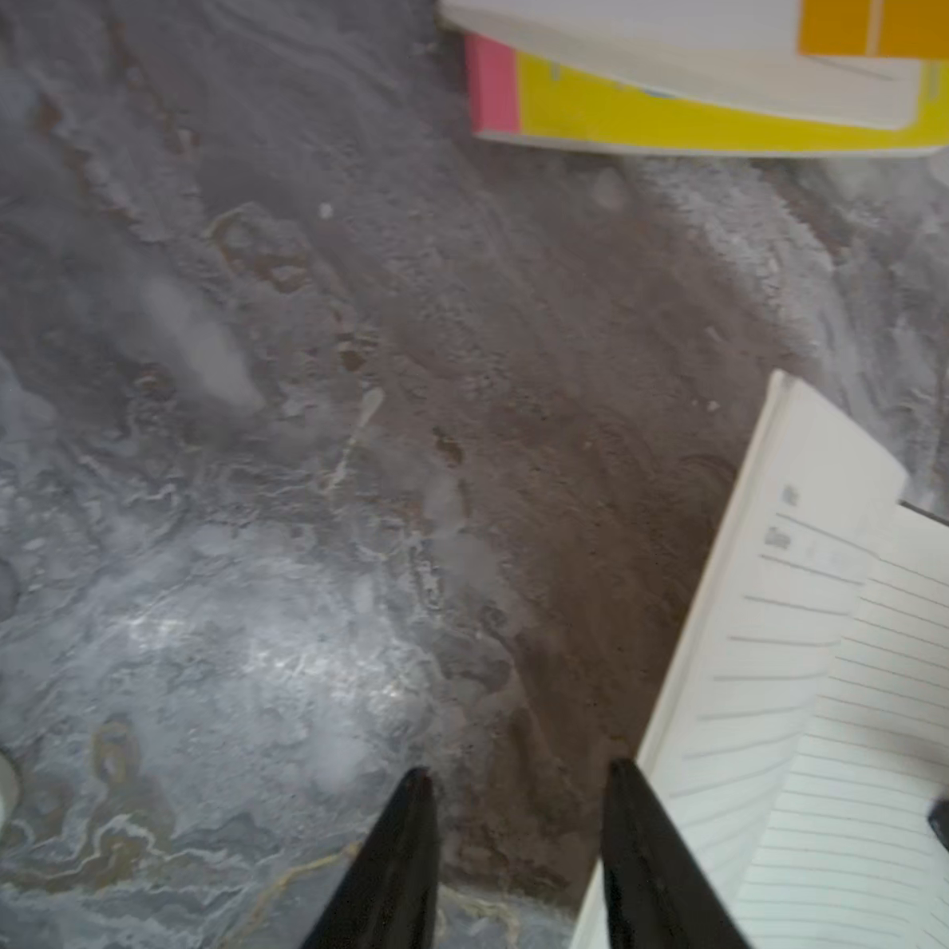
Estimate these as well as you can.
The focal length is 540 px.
**Question:** To spot the notebook at (899, 667) near the beginning of an edge-to-edge sweep of the photo, should the sweep begin at the left or right edge?
**Answer:** Right.

**Question:** Holding the gripper still, which way must the notebook at (899, 667) be shifted, right or left as the camera sees it, to end up at the gripper?
**Answer:** Left.

